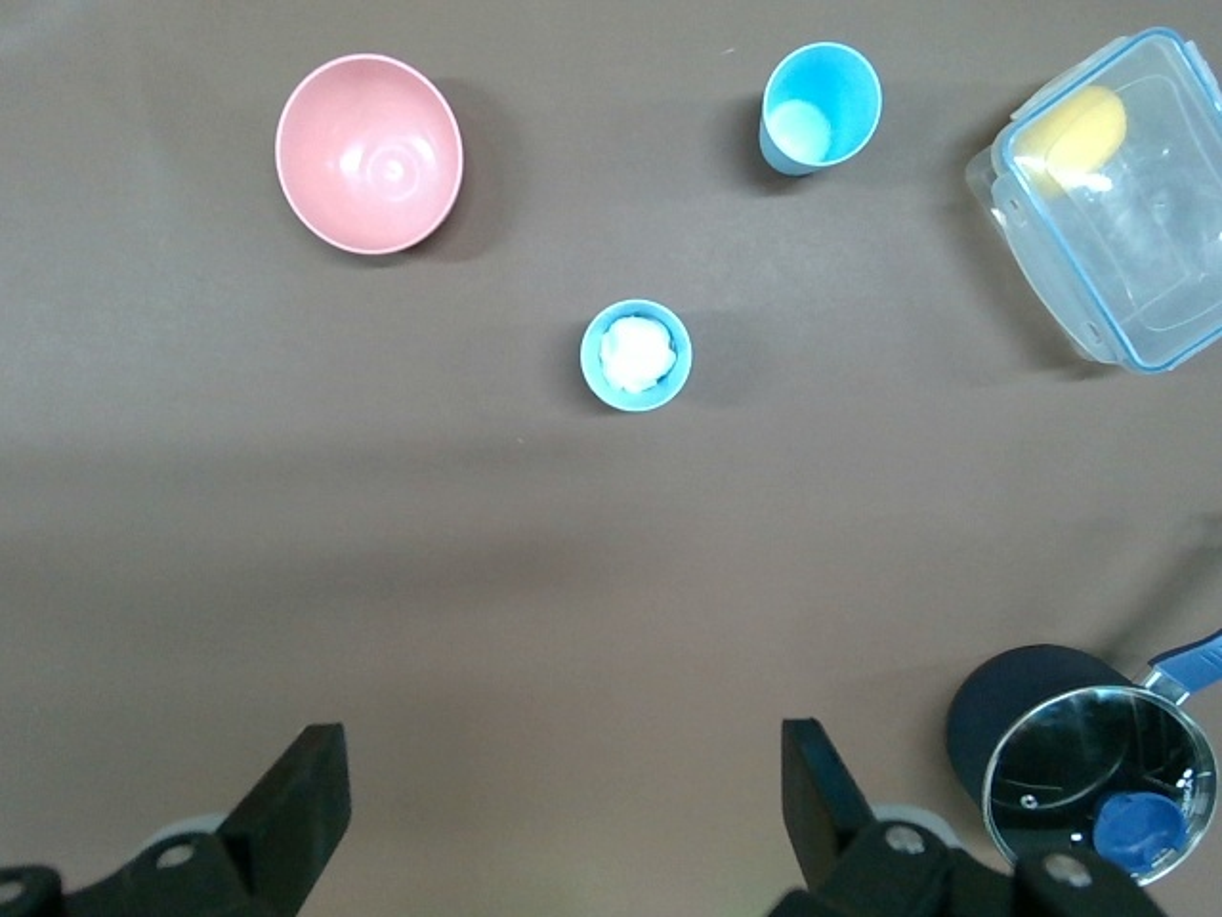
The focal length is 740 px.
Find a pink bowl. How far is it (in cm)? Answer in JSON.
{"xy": [367, 134], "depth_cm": 55.0}
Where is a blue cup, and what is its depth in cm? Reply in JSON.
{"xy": [821, 115], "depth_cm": 54.5}
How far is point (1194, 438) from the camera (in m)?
0.58
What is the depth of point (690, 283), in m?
0.58
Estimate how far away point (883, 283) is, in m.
0.57
